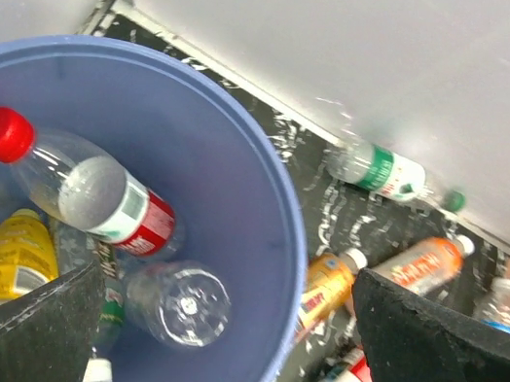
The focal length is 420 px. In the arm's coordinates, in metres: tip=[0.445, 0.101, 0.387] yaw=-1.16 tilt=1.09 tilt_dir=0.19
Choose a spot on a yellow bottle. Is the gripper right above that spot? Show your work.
Yellow bottle: at (14, 265)
Spot straight below the gripper: (133, 280)
Gap right in the image ≈ -0.086 m
Gap up in the image ≈ 0.009 m
Image right, in the arm's axes = (cos(yaw), sin(yaw)) = (cos(-1.16), sin(-1.16)) = (0.399, -0.917)
Image up, in the arm's axes = (-sin(yaw), cos(yaw)) = (0.917, 0.399)
Move = gap right × image right + gap up × image up = -0.086 × (0.399, -0.917) + 0.009 × (0.917, 0.399) = (-0.026, 0.082) m
Target = tip + move = (0.445, 0.101) + (-0.026, 0.082) = (0.419, 0.183) m
Length of the move = √((-0.026)² + 0.082²) = 0.086 m
Lined up (within 0.02 m)? 0.086 ≥ 0.02, so no
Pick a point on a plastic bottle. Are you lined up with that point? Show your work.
Plastic bottle: at (77, 183)
Spot straight below the gripper: (133, 280)
Gap right in the image ≈ -0.048 m
Gap up in the image ≈ 0.070 m
Image right, in the arm's axes = (cos(yaw), sin(yaw)) = (cos(-1.16), sin(-1.16)) = (0.399, -0.917)
Image up, in the arm's axes = (-sin(yaw), cos(yaw)) = (0.917, 0.399)
Move = gap right × image right + gap up × image up = -0.048 × (0.399, -0.917) + 0.070 × (0.917, 0.399) = (0.045, 0.072) m
Target = tip + move = (0.445, 0.101) + (0.045, 0.072) = (0.490, 0.173) m
Length of the move = √(0.045² + 0.072²) = 0.085 m
Lined up (within 0.02 m)? 0.085 ≥ 0.02, so no
